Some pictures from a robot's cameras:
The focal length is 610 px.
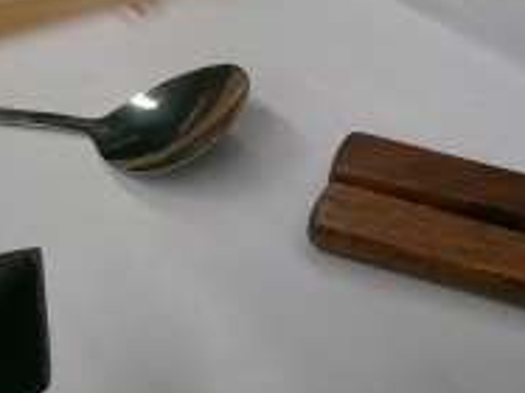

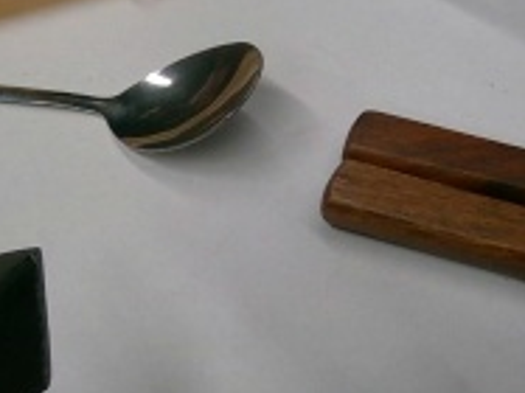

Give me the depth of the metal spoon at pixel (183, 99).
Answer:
15.8 cm
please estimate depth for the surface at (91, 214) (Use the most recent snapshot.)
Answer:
15.5 cm
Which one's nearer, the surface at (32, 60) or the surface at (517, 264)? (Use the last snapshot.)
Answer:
the surface at (517, 264)
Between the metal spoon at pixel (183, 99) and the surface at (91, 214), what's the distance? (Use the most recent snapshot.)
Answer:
3.8 cm
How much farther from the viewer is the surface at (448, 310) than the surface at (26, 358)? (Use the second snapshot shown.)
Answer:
5.0 cm
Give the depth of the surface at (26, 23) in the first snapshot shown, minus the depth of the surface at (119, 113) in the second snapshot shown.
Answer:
4.0 cm
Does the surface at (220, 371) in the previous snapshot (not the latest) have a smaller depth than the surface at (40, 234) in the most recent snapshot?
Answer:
yes
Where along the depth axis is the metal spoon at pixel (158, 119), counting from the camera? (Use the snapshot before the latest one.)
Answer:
15.9 cm
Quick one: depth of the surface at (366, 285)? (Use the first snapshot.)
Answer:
13.7 cm
